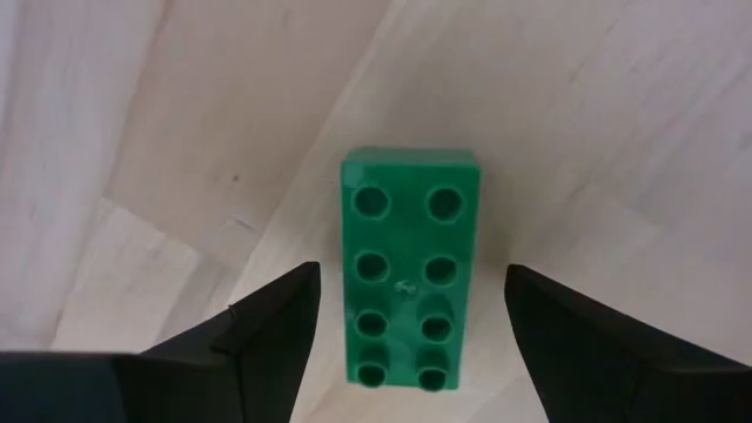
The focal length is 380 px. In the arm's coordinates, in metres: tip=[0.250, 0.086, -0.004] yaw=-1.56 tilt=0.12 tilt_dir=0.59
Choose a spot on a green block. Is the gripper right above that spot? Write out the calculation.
Green block: at (408, 269)
Going straight down, the gripper lands at: (414, 281)
Offset right in the picture ~ -0.002 m
Offset up in the picture ~ 0.007 m
Picture right, in the arm's axes = (cos(yaw), sin(yaw)) = (cos(-1.56), sin(-1.56)) = (0.011, -1.000)
Picture up, in the arm's axes = (-sin(yaw), cos(yaw)) = (1.000, 0.011)
Move = offset right * picture right + offset up * picture up = -0.002 * (0.011, -1.000) + 0.007 * (1.000, 0.011) = (0.007, 0.002) m
Goal = tip + move = (0.250, 0.086) + (0.007, 0.002) = (0.257, 0.088) m
Distance to move = sqrt(0.007**2 + 0.002**2) = 0.007 m
Lined up (within 0.02 m)? 0.007 < 0.02, so yes
